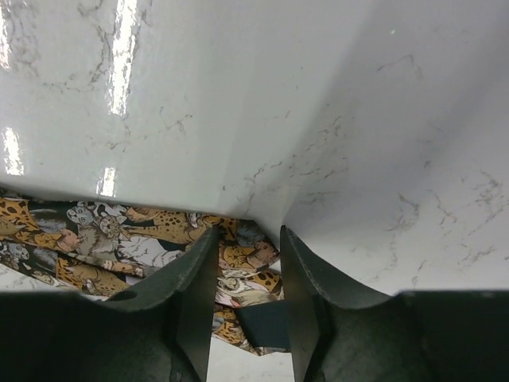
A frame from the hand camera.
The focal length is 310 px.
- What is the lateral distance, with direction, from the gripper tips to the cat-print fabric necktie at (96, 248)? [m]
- 0.084 m to the left.
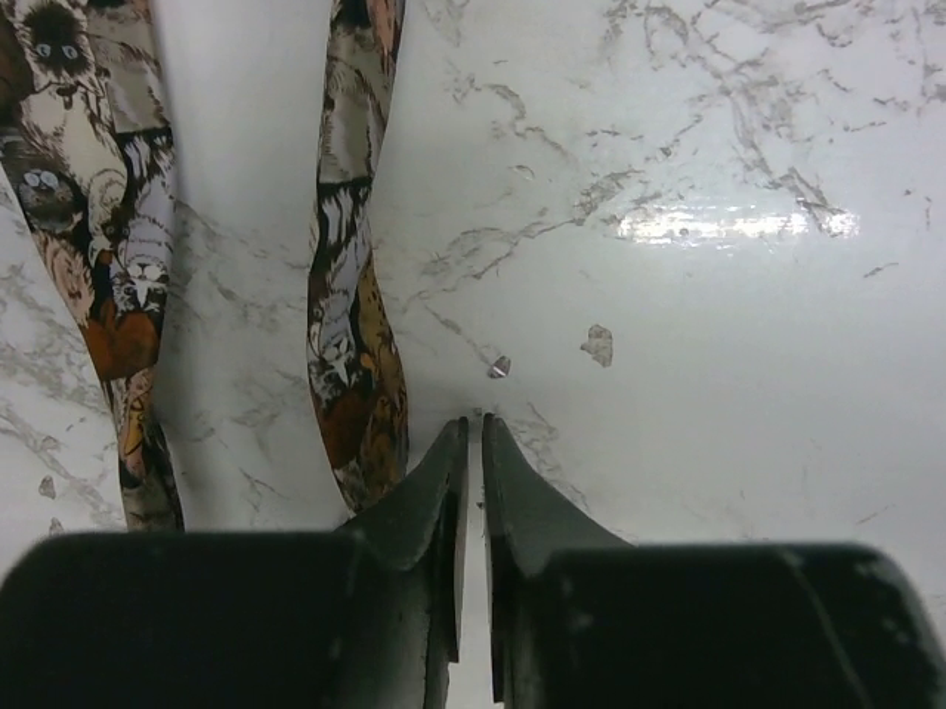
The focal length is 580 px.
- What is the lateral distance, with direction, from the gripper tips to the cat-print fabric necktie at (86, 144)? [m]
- 0.081 m to the left.
